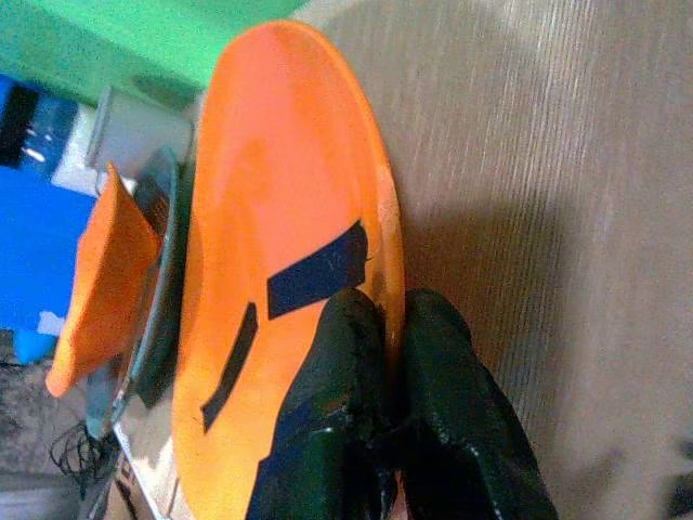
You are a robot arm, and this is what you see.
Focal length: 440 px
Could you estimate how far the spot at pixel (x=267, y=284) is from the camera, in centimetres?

18.9

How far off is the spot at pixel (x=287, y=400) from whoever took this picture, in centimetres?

7.0

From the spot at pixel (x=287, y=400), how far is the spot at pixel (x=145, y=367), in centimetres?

24.3

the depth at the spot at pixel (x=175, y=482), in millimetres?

271

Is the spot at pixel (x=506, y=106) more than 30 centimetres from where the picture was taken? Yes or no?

No.

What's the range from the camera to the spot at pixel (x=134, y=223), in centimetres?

34.1

